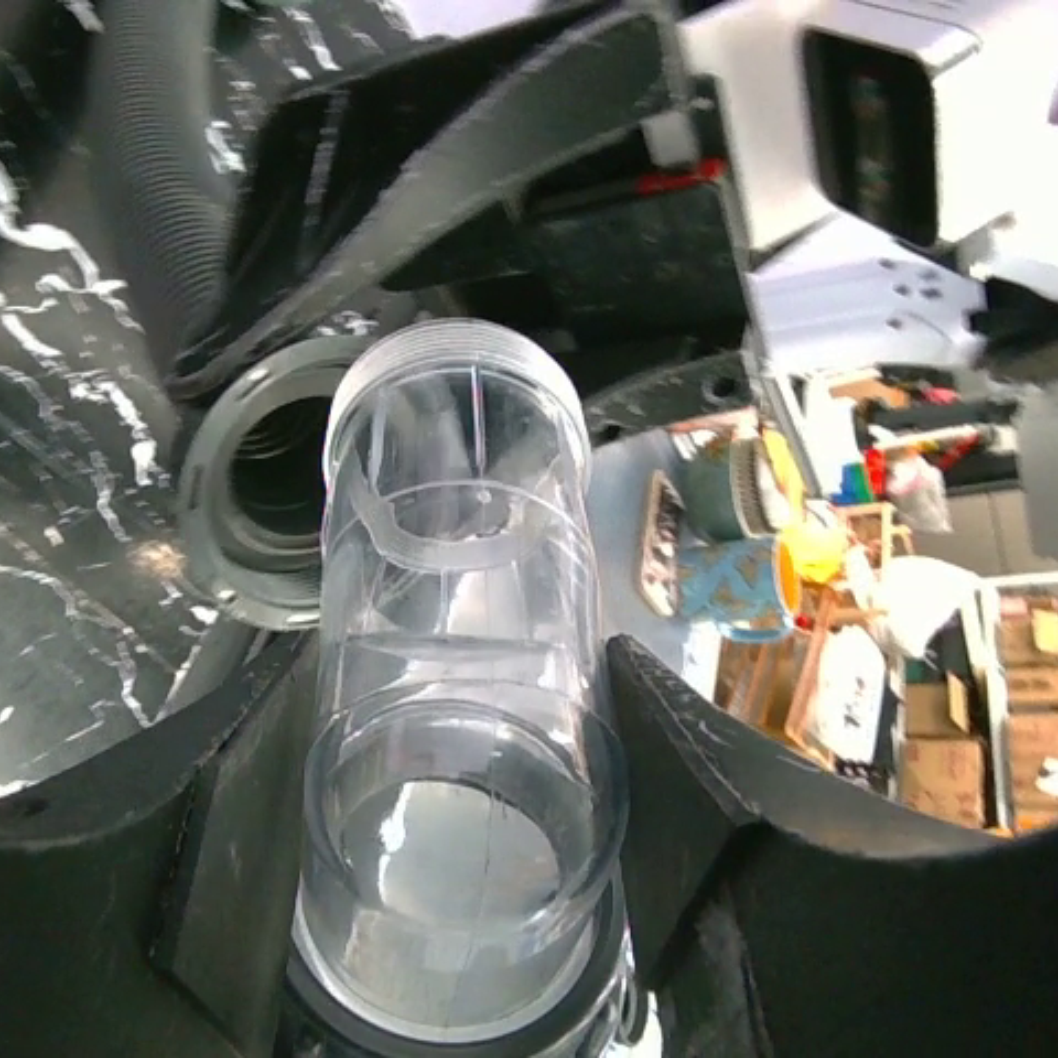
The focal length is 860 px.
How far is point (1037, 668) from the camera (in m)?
3.646
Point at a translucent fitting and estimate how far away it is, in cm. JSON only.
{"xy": [463, 770], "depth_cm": 10.7}
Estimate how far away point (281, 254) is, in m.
0.189
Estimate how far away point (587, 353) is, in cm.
23.2
